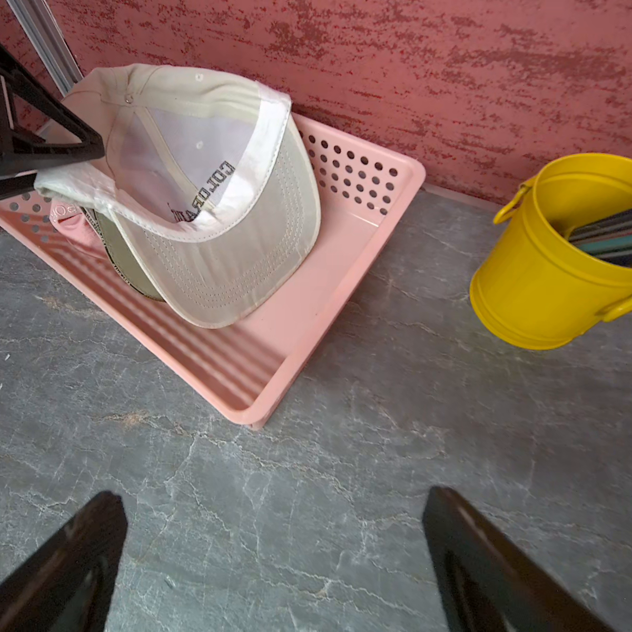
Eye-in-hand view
1. How far is the basket @ x=367, y=165 laterally from where the fingertips are?
right: 9.0 cm
2. How far is the cap @ x=207, y=252 laterally from where the fingertips are?
left: 5.5 cm
3. If the end effector travels 36 cm straight along where it's pointed, does it stop short of the cap @ x=207, y=252? True or false?
false
4. Robot, how far forward along the gripper's pointing direction is the basket @ x=367, y=165 from your fingertips?
29.4 cm
5. Up or down, going by the wrist camera, to point the end effector at the basket @ x=367, y=165?
up
